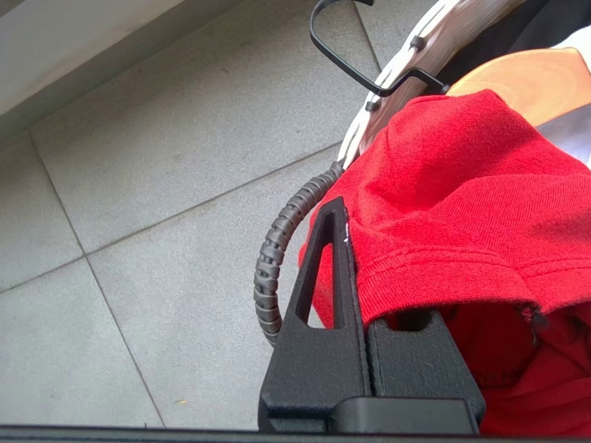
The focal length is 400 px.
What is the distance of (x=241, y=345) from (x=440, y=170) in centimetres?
60.4

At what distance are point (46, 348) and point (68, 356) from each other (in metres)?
0.051

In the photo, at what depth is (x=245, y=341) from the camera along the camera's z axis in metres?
0.672

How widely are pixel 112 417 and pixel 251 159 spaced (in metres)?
0.593

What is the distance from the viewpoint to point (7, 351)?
840 millimetres

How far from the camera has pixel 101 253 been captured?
2.376ft

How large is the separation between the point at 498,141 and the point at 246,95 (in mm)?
506

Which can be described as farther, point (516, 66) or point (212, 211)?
point (212, 211)

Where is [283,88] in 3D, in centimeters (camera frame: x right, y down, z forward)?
(-1.7, -19.2, 58.4)

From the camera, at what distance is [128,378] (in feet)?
2.501

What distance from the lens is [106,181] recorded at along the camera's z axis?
2.268 ft

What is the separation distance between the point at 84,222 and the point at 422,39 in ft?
2.220

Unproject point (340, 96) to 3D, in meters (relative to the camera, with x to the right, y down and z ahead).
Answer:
(0.065, -0.177, 0.566)

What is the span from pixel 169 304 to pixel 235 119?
1.109 ft

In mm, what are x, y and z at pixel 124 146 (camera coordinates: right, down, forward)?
(-280, -123, 669)

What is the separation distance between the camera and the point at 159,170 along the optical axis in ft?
2.165

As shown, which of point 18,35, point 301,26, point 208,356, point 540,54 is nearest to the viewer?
point 540,54

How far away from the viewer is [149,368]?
0.744 meters

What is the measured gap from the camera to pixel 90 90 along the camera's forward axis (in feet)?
2.176

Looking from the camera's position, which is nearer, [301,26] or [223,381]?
[301,26]

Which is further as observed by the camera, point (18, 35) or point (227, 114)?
point (227, 114)

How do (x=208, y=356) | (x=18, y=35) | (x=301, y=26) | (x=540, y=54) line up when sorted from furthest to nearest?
1. (x=208, y=356)
2. (x=301, y=26)
3. (x=18, y=35)
4. (x=540, y=54)

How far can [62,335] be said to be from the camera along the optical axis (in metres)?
0.789
